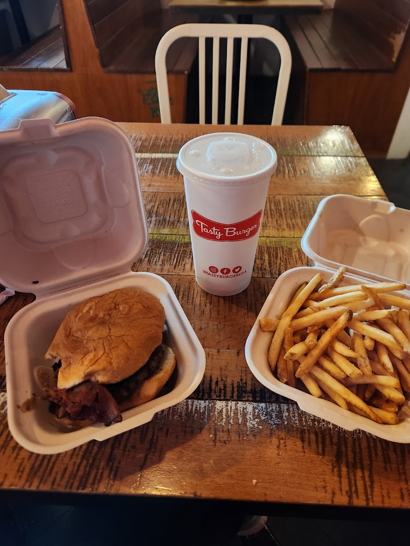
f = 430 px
Question: Quick one: depth of the bottom bun @ x=151, y=382?
Answer: Around 369 mm.

Question: At what distance from the camera does the point at x=106, y=421 appear?
Answer: Around 342 mm.

Question: between the hamburger @ x=108, y=357 and the point at x=272, y=242 which is further from camera
Answer: The point at x=272, y=242.

Question: Give me the depth of the container lid @ x=227, y=160.
Answer: Around 391 mm.

Question: Where along the depth axis is the white drink cup @ x=226, y=205, counting from the camera?
Answer: Around 397 mm.

Question: Give an estimate of the distance between the hamburger @ x=108, y=357 and the white drink cup @ x=226, y=205.
Answer: Around 170 mm.

